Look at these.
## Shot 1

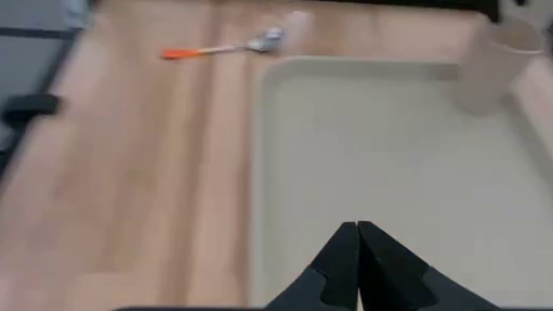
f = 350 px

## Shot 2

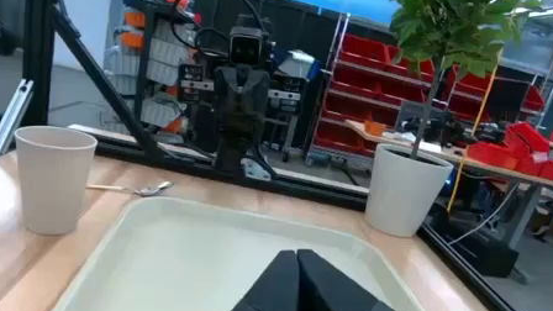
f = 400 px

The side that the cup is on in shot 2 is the left.
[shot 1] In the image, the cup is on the right.
